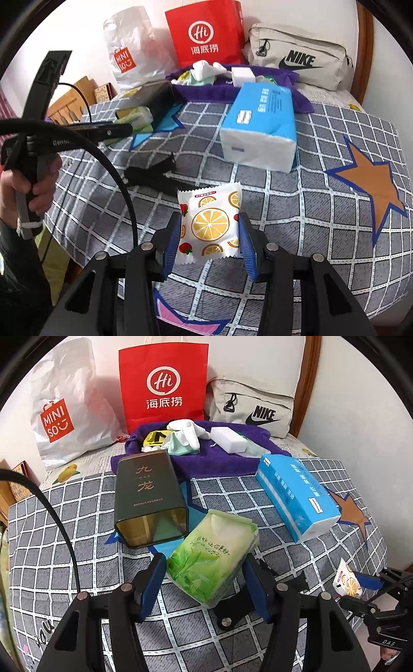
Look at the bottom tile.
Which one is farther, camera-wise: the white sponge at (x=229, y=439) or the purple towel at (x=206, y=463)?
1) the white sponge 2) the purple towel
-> 1)
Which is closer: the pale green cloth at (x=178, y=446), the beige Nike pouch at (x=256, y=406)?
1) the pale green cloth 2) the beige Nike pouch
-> 1)
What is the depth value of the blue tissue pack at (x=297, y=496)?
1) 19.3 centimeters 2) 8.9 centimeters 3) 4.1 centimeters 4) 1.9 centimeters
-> 1)
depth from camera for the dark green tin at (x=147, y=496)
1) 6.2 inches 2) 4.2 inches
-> 1)
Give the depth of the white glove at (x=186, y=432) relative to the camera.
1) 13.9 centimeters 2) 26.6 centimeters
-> 2)
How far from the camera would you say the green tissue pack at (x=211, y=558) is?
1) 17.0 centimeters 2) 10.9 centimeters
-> 2)
